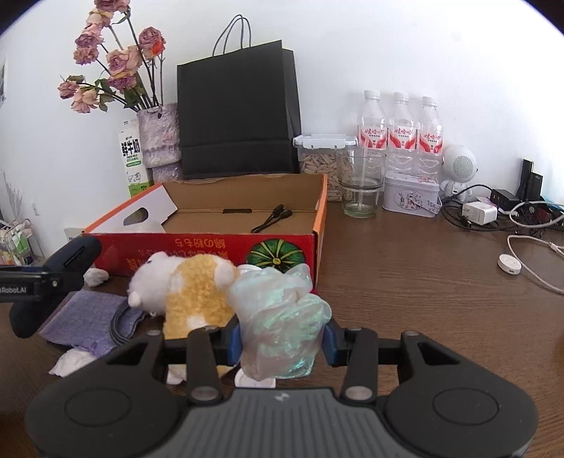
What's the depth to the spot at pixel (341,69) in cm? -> 45.0 cm
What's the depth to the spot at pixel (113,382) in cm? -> 5.2 cm
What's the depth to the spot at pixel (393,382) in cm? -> 17.0 cm
